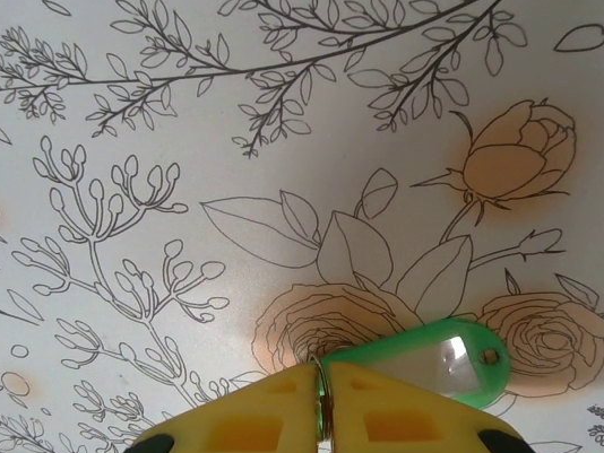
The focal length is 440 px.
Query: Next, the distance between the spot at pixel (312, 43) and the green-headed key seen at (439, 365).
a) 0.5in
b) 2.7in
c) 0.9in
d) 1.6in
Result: b
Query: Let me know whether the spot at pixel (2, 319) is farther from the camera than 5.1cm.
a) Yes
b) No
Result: a
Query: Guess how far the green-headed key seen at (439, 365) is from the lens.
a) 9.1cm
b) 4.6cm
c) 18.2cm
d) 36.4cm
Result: a
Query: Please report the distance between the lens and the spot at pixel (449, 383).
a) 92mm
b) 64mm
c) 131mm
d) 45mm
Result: a
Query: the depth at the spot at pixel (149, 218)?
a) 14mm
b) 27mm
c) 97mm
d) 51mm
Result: c
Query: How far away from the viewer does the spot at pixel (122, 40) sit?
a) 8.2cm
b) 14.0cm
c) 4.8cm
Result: a
